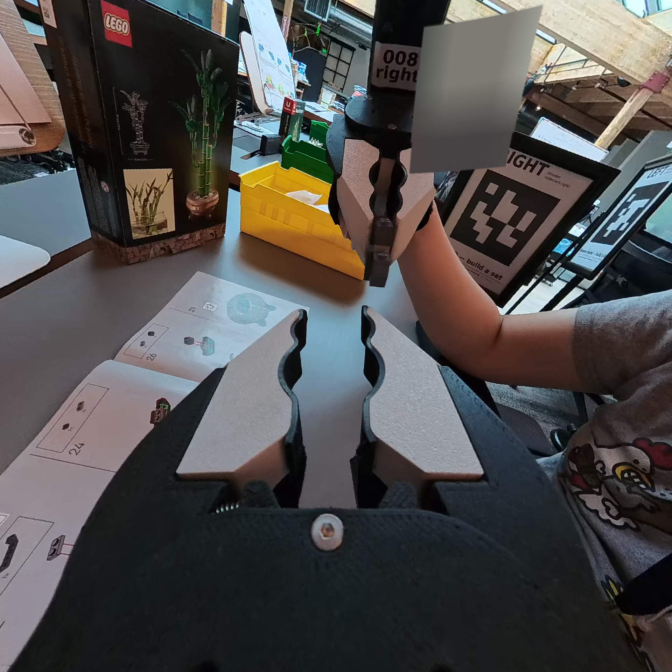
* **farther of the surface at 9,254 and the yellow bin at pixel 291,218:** yellow bin at pixel 291,218
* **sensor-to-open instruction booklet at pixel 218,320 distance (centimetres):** 36
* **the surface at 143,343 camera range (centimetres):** 30
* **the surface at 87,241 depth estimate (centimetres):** 39
